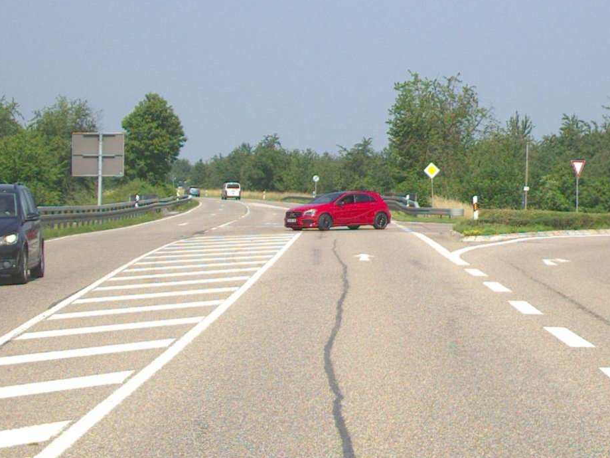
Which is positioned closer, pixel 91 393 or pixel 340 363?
pixel 91 393

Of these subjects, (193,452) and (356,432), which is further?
(356,432)

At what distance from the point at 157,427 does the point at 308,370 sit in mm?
5159

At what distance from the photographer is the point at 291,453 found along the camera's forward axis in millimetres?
13880

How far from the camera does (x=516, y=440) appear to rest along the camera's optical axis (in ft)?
48.4

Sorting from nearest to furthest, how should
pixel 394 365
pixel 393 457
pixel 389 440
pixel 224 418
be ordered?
pixel 393 457, pixel 389 440, pixel 224 418, pixel 394 365

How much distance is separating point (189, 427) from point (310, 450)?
1.50 meters

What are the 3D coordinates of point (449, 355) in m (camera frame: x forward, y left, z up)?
(22.31, -1.42, -1.24)

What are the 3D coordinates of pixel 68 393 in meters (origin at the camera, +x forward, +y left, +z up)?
(17.60, 1.82, -1.26)

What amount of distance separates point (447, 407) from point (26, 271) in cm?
2085

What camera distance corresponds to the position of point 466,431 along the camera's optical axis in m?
15.2

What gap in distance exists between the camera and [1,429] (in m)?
15.1

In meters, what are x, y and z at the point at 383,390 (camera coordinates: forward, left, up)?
(18.15, -0.63, -1.28)

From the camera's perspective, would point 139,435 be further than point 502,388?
No

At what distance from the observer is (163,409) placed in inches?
648

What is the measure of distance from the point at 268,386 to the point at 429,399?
1592mm

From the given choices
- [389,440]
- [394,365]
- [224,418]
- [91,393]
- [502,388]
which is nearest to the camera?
[389,440]

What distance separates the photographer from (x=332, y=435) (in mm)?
14863

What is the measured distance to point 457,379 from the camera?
19634 mm

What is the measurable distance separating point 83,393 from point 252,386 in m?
1.55

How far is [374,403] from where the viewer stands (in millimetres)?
17094

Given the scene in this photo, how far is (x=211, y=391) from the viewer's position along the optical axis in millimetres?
17892

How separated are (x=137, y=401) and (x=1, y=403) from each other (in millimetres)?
992
